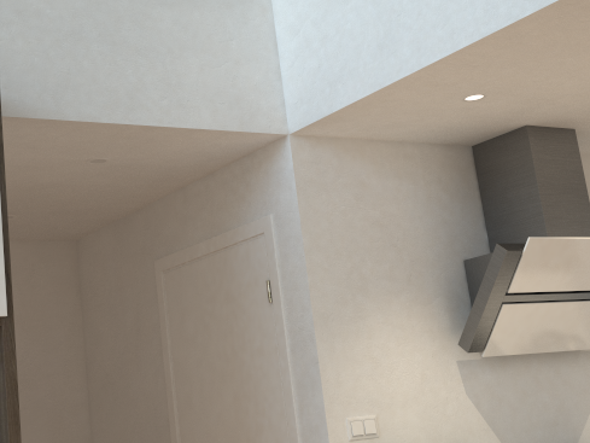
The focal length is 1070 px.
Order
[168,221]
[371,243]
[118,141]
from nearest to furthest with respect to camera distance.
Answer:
[118,141], [371,243], [168,221]

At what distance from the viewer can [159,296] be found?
4.91 m

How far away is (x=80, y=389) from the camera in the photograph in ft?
18.1

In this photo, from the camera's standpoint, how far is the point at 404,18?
3.59m

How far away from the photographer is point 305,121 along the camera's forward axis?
403cm

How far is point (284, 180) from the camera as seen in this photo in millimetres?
4142

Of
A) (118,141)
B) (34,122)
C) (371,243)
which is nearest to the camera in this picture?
(34,122)

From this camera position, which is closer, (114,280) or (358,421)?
(358,421)

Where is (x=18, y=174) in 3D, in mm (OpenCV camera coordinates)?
(-1101, -186, 4186)

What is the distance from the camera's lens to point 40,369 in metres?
5.42

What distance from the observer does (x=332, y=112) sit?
12.8 ft

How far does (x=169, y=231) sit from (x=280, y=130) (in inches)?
39.5

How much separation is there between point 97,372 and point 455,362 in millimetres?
1991

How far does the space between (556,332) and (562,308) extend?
0.12 meters

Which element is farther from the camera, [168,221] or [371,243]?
[168,221]

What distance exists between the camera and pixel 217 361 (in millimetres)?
4513

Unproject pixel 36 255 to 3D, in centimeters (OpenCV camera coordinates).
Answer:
(-136, 18, 554)

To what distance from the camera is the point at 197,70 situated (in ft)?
12.9

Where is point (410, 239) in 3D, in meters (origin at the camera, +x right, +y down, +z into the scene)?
(0.46, 0.07, 4.36)

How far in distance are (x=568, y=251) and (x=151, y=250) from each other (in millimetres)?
1865

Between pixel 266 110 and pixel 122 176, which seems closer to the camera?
pixel 266 110

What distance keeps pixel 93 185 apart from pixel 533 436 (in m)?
2.08

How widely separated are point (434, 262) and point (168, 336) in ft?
4.17
